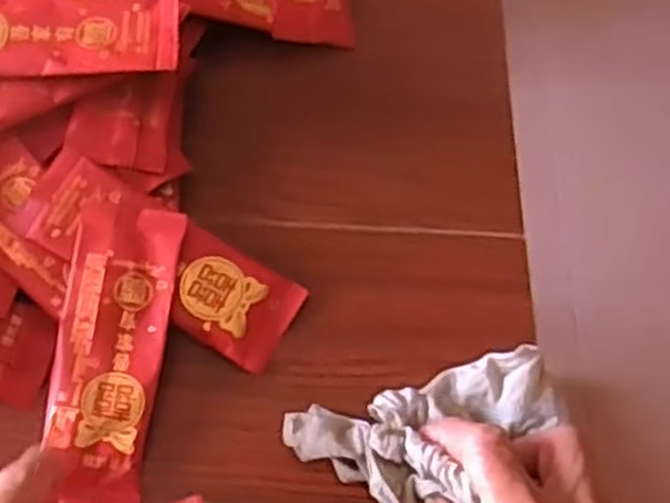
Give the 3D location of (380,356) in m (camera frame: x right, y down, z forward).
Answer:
(0.021, 0.049, 0.411)

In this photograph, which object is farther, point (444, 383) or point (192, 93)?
point (192, 93)

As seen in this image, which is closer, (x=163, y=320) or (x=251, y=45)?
(x=163, y=320)

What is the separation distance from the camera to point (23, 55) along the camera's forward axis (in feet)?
1.330

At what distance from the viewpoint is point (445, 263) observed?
0.439 m

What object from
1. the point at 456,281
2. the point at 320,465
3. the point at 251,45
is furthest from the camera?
the point at 251,45

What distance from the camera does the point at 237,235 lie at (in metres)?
0.431

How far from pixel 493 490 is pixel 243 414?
121 millimetres

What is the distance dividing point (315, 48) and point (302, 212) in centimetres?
10.6

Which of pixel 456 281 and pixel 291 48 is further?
pixel 291 48

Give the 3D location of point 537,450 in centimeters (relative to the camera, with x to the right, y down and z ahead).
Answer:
(8.2, 8.1, 36.1)

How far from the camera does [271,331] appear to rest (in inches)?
16.13

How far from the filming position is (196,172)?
1.473 feet

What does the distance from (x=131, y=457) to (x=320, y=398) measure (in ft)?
0.289

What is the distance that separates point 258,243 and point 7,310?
0.403ft

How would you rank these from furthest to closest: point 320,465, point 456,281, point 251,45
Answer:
point 251,45 > point 456,281 > point 320,465

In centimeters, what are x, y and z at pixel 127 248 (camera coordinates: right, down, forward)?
(-9.6, -0.1, 39.6)

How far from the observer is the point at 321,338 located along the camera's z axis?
41.3cm

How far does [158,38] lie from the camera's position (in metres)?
0.412

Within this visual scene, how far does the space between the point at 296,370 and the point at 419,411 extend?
0.200 feet

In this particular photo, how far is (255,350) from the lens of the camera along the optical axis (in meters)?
0.404

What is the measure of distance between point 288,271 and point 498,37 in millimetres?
197

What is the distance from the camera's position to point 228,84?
47.9cm
